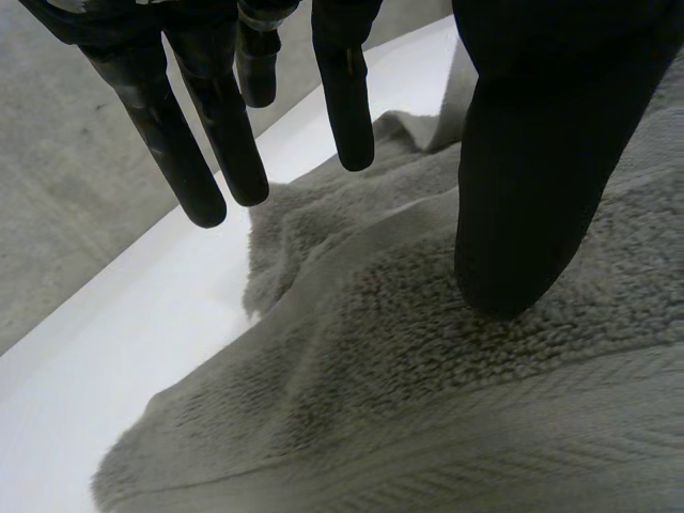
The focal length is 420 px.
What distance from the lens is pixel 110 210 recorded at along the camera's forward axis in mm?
588

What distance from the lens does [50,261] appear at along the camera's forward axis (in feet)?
1.774

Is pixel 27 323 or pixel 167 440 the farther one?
pixel 27 323

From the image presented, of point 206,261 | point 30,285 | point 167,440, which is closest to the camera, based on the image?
point 167,440

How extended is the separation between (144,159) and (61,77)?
5.45 inches

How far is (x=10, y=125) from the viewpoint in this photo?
19.94 inches

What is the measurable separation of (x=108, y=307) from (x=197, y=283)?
0.148 meters

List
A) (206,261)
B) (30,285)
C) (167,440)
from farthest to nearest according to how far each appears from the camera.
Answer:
(30,285), (206,261), (167,440)

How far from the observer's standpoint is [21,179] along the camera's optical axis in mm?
517

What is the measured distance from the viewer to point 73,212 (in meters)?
0.556

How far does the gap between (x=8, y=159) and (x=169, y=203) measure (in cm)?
20.0

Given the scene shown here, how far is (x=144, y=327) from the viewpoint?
354 mm

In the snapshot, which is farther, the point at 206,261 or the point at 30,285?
the point at 30,285

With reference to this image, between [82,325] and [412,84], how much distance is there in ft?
1.512

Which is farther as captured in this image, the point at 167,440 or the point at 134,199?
the point at 134,199

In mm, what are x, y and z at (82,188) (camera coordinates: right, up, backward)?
(-352, 97, -563)

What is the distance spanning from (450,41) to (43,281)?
63.8 centimetres

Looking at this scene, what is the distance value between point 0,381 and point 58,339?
0.070 metres

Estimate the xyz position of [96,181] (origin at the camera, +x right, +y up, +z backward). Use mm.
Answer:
(-340, 109, -575)

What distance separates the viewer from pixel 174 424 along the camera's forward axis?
0.189 metres

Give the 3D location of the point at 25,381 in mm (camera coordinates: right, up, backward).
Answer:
(-306, -117, -401)

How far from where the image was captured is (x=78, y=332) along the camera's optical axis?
431 mm

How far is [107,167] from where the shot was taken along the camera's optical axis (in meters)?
0.583
